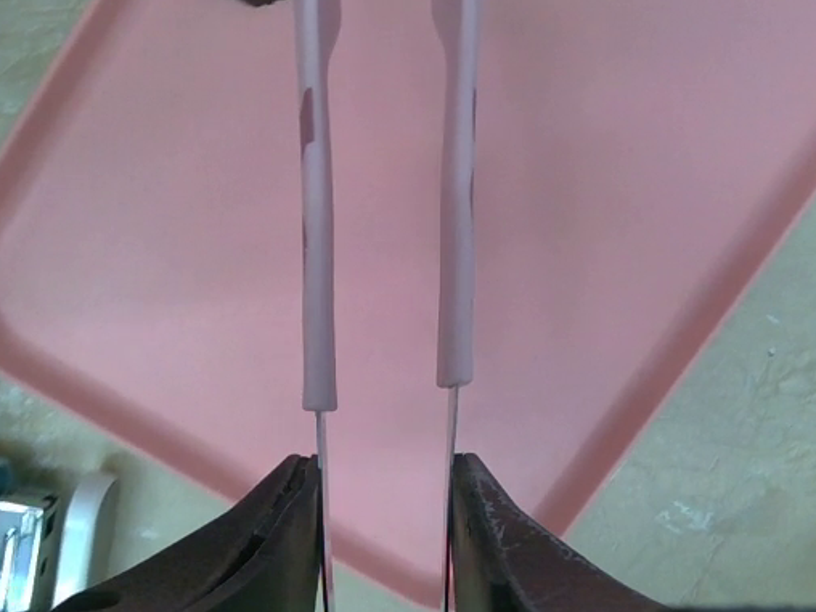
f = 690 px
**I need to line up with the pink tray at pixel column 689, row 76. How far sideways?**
The lateral move that lines the hand up with the pink tray at pixel column 689, row 76 is 98mm to the right.

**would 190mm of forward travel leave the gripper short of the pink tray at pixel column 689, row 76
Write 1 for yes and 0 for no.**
0

